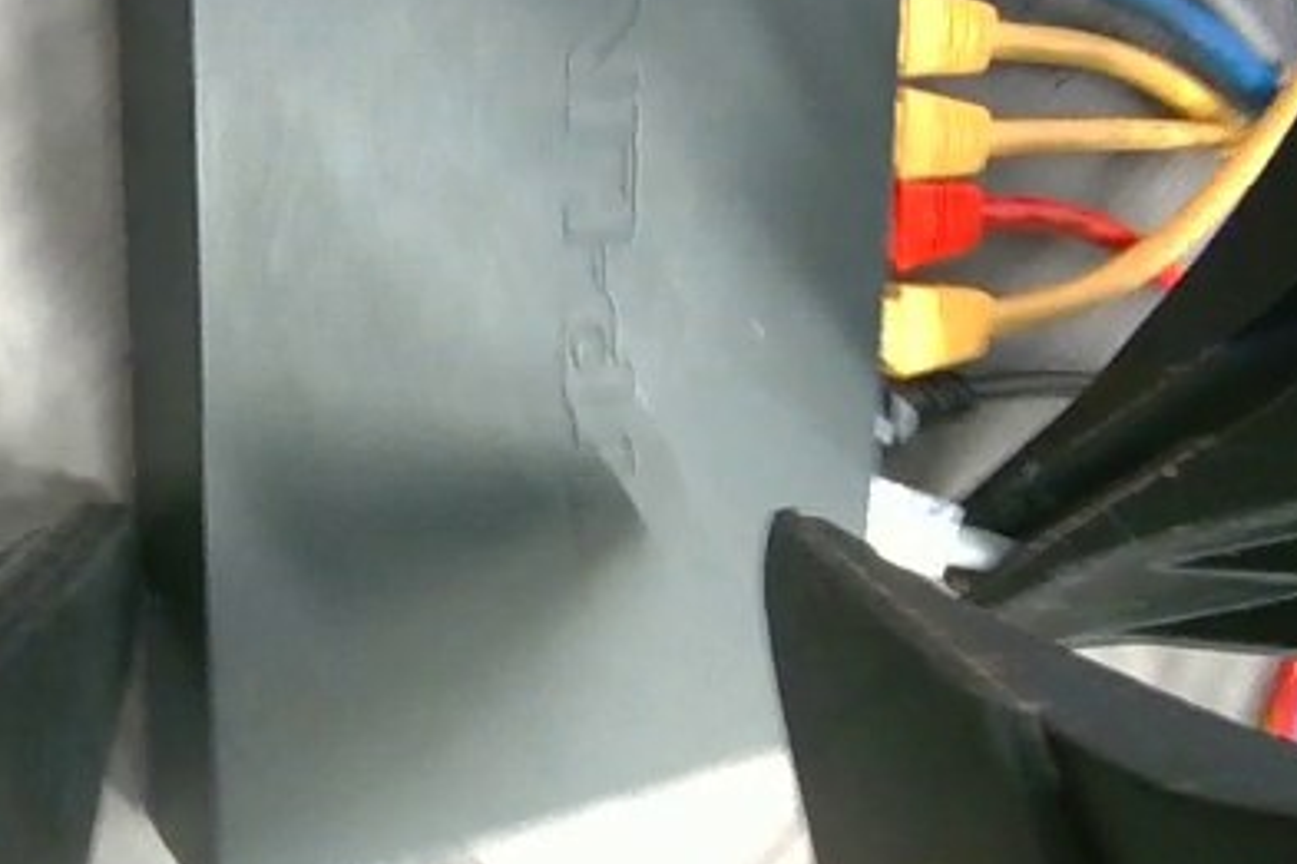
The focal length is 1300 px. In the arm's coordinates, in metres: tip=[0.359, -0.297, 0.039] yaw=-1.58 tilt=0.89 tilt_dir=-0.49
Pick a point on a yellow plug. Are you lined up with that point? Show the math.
Yellow plug: pixel (941, 329)
Where the gripper would land if lowered straight down: (447, 537)
Offset right in the picture ≈ 0.090 m
Offset up in the picture ≈ 0.020 m
Picture right, in the arm's axes = (cos(yaw), sin(yaw)) = (cos(-1.58), sin(-1.58)) = (-0.009, -1.000)
Picture up, in the arm's axes = (-sin(yaw), cos(yaw)) = (1.000, -0.009)
Move = offset right × picture right + offset up × picture up = 0.090 × (-0.009, -1.000) + 0.020 × (1.000, -0.009) = (0.019, -0.090) m
Goal = tip + move = (0.359, -0.297) + (0.019, -0.090) = (0.378, -0.387) m
Distance to move = √(0.019² + (-0.090)²) = 0.092 m
Lined up (within 0.02 m)? 0.092 ≥ 0.02, so no
